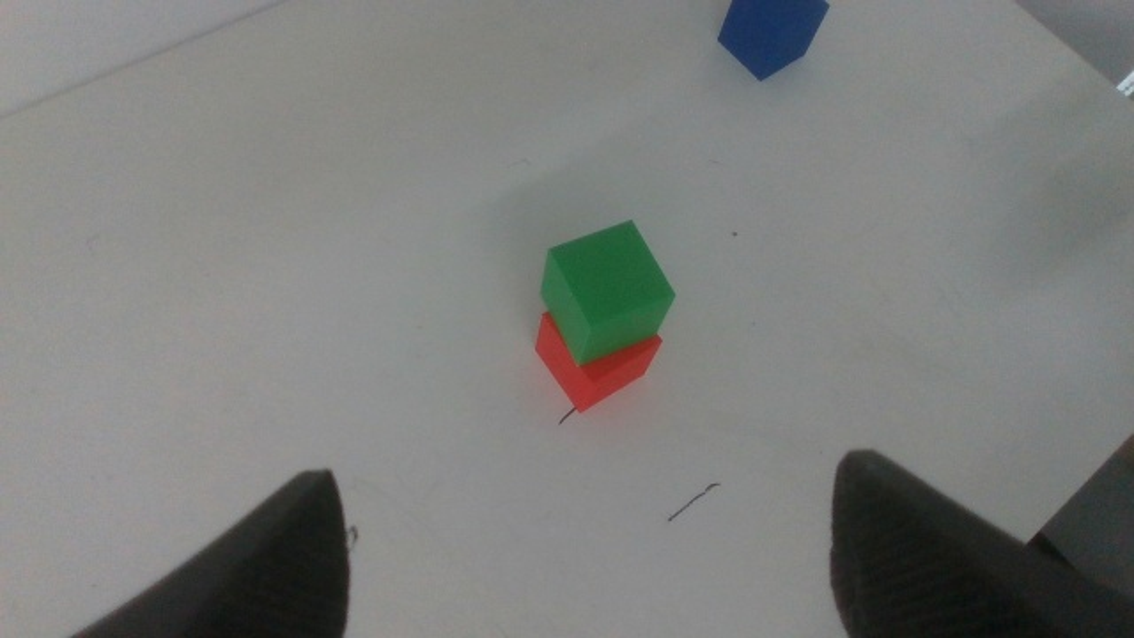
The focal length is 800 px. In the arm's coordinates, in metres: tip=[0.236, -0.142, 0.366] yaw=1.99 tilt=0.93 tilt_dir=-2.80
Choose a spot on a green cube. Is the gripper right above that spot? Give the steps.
Green cube: at (608, 289)
Where the gripper would land: below the picture
Gap right in the picture ≈ 0.038 m
Gap up in the picture ≈ 0.181 m
Picture right, in the arm's axes = (cos(yaw), sin(yaw)) = (cos(1.99), sin(1.99)) = (-0.407, 0.913)
Picture up, in the arm's axes = (-sin(yaw), cos(yaw)) = (-0.913, -0.407)
Move = gap right · picture right + gap up · picture up = 0.038 · (-0.407, 0.913) + 0.181 · (-0.913, -0.407) = (-0.181, -0.039) m
New position = tip + move = (0.236, -0.142) + (-0.181, -0.039) = (0.055, -0.181) m
Length of the move = √((-0.181)² + (-0.039)²) = 0.185 m
Lined up (within 0.02 m)? 0.185 ≥ 0.02, so no
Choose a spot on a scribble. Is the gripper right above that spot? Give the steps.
Scribble: at (693, 505)
Where the gripper would land: below the picture
Gap right in the picture ≈ 0.096 m
Gap up in the picture ≈ 0.107 m
Picture right, in the arm's axes = (cos(yaw), sin(yaw)) = (cos(1.99), sin(1.99)) = (-0.407, 0.913)
Picture up, in the arm's axes = (-sin(yaw), cos(yaw)) = (-0.913, -0.407)
Move = gap right · picture right + gap up · picture up = 0.096 · (-0.407, 0.913) + 0.107 · (-0.913, -0.407) = (-0.137, 0.044) m
New position = tip + move = (0.236, -0.142) + (-0.137, 0.044) = (0.099, -0.098) m
Length of the move = √((-0.137)² + 0.044²) = 0.144 m
Lined up (within 0.02 m)? 0.144 ≥ 0.02, so no
